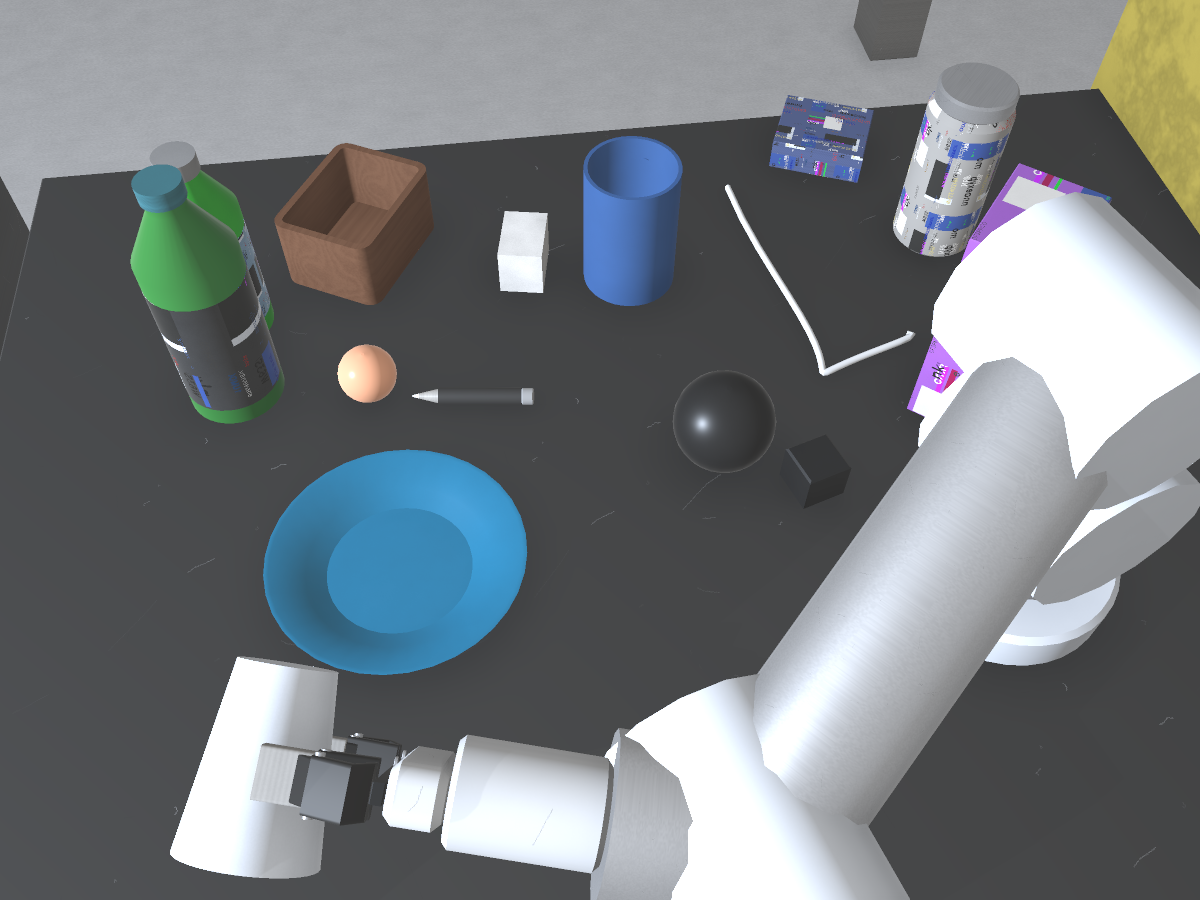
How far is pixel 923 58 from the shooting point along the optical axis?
7.570ft

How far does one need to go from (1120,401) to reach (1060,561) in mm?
135

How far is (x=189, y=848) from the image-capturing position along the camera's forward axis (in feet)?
1.617

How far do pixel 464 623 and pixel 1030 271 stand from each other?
39.3 centimetres

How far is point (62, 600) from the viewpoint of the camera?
0.723m

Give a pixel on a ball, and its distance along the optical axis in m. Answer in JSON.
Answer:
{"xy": [367, 373], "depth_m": 0.793}

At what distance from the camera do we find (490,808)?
1.656 ft

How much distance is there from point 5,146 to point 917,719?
2169mm

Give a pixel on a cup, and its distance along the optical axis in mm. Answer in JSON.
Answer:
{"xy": [230, 766], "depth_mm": 500}

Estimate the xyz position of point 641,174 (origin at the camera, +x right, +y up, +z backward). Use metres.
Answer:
(0.033, 0.217, -0.869)

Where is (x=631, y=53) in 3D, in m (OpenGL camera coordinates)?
(0.066, 0.831, -2.308)

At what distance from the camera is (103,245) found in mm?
924

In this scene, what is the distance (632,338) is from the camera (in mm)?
867

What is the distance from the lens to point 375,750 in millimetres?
565

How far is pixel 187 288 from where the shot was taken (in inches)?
27.68

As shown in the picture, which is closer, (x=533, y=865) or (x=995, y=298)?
(x=995, y=298)

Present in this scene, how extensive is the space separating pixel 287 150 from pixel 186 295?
1515mm

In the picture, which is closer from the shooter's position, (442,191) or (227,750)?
(227,750)

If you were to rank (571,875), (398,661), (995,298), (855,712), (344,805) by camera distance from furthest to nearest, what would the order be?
(398,661), (571,875), (995,298), (855,712), (344,805)
